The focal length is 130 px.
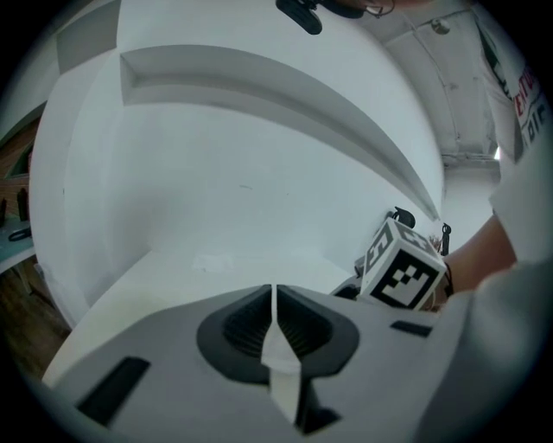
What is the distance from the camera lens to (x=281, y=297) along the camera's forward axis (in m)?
0.10

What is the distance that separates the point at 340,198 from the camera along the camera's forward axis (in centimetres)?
63.8

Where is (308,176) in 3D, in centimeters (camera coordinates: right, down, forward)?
(13.6, -19.7, 53.8)

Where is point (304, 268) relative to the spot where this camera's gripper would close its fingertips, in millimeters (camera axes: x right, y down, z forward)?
(105, 137, 392)

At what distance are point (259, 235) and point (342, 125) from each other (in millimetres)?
683

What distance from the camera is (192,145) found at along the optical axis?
0.35 metres

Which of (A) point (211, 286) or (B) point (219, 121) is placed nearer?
(A) point (211, 286)

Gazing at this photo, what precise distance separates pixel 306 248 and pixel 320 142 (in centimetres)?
50.7

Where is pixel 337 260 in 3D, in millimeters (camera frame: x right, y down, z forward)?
(361, 234, 717)

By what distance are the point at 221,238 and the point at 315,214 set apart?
1.365 ft

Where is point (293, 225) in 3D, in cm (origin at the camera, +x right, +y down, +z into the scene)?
(7.2, 1.7, 55.2)

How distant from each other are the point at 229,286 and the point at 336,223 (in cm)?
58.1

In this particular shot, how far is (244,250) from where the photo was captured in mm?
487

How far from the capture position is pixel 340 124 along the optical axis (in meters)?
0.53

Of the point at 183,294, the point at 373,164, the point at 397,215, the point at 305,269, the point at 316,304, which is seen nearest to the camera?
the point at 316,304

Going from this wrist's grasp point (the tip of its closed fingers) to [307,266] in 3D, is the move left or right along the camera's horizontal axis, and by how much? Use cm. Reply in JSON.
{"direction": "right", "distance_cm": 12.0}

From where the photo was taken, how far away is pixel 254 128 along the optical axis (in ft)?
1.37

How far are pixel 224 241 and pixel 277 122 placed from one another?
0.51 metres

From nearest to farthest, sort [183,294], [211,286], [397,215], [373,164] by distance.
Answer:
[183,294], [211,286], [373,164], [397,215]

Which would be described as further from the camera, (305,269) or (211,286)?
(305,269)

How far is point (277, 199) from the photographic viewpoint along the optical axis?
50.4cm

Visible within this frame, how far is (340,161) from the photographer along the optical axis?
59.8 cm

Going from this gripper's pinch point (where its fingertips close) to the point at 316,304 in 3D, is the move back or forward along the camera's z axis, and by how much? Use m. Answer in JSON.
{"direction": "back", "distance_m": 0.040}

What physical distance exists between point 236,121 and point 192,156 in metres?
0.20

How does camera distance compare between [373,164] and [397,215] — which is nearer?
[373,164]

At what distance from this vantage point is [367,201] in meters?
0.74

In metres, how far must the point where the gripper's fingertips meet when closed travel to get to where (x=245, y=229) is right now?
0.39
